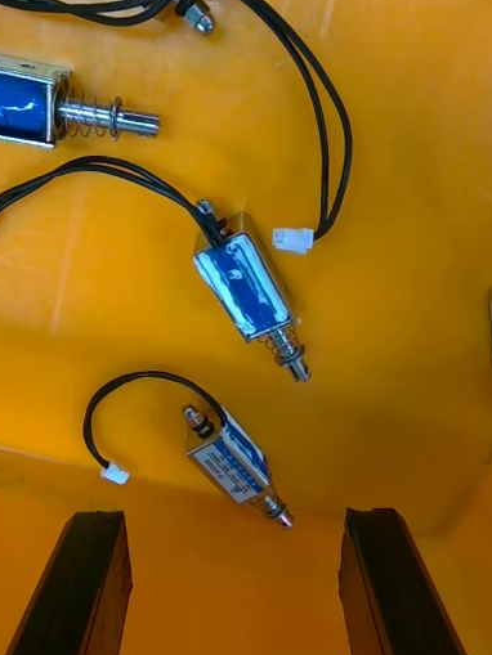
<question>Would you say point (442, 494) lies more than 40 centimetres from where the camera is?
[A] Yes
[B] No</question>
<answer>B</answer>
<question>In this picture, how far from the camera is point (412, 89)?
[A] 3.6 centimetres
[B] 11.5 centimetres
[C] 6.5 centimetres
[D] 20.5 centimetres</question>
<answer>B</answer>
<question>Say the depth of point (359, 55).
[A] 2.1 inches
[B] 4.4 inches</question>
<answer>B</answer>
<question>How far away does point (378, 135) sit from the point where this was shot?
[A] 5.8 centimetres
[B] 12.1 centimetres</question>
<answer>B</answer>
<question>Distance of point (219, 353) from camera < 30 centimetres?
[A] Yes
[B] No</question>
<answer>A</answer>
